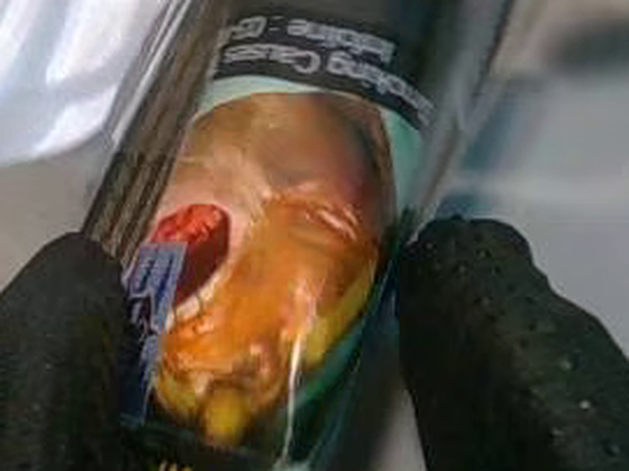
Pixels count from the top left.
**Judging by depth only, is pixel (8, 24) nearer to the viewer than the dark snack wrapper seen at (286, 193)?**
Nope.

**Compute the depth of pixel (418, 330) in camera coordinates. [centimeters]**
9.4

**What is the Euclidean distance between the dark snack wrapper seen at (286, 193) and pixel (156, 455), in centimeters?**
2.9

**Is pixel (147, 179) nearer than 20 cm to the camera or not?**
Yep.

